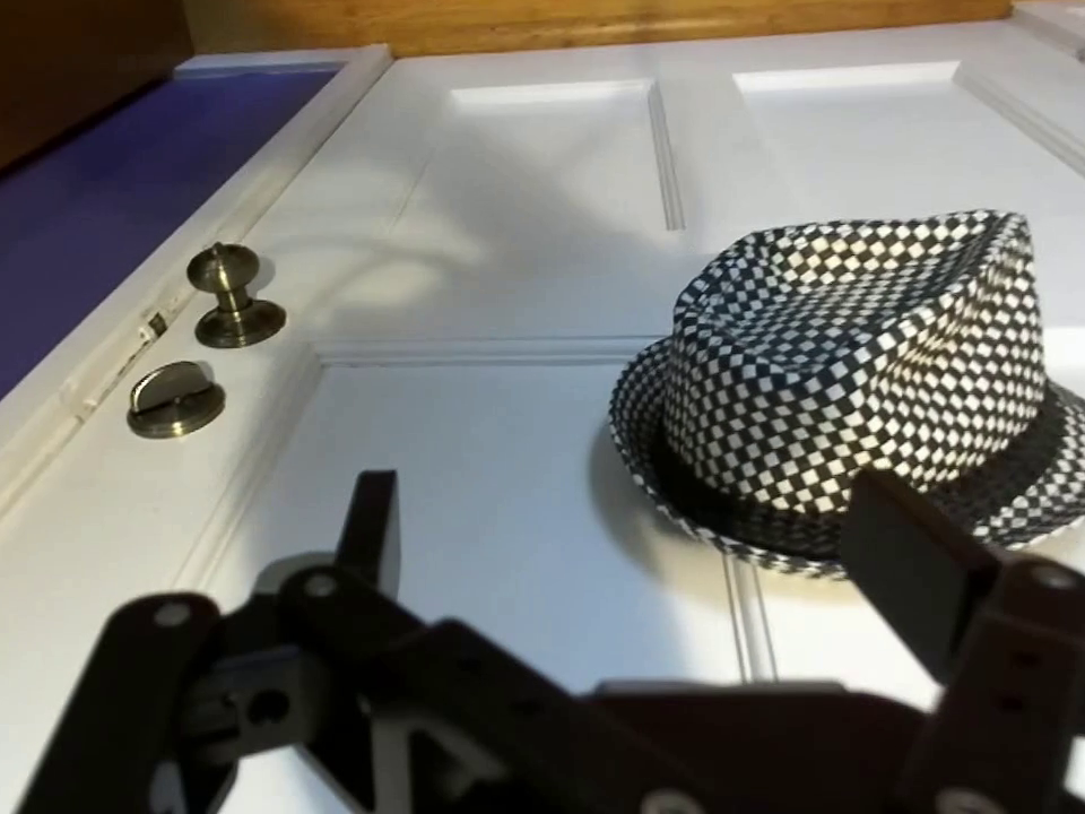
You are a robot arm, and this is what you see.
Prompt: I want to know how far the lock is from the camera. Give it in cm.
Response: 54.1

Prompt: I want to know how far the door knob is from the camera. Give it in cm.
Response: 61.6

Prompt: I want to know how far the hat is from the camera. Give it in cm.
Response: 35.9

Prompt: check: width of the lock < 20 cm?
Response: Yes

